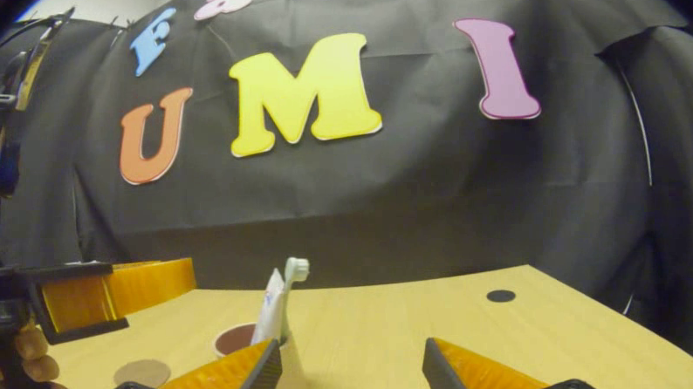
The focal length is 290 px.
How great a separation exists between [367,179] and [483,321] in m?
0.365

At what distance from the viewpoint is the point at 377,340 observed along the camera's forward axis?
0.332 m

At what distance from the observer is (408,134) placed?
0.542 m

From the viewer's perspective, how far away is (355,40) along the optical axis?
1.911 ft

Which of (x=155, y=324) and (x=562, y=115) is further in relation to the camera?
(x=562, y=115)

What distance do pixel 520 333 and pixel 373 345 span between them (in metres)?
0.204

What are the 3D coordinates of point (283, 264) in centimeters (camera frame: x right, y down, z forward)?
(-14.1, 17.4, 59.0)

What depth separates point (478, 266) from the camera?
53.4cm

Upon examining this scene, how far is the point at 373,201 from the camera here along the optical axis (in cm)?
55.3

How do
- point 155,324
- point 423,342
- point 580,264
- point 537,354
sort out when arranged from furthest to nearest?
point 580,264
point 155,324
point 423,342
point 537,354

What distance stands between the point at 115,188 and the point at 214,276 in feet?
1.632

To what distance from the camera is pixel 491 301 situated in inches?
15.20

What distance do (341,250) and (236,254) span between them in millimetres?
252

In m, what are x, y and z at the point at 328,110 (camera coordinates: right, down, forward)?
(-0.039, -0.209, 0.582)

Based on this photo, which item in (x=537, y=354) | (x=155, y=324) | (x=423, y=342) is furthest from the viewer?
(x=155, y=324)

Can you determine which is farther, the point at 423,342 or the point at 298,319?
the point at 298,319

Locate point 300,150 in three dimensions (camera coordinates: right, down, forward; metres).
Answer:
(-0.098, -0.109, 0.591)

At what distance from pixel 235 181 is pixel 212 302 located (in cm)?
31.5

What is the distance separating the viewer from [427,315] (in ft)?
1.263

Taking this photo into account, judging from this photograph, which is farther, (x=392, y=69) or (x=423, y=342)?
(x=392, y=69)

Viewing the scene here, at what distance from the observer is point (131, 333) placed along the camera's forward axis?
349 millimetres

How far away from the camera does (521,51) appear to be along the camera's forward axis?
47.2 cm

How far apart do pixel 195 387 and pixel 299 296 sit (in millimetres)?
502
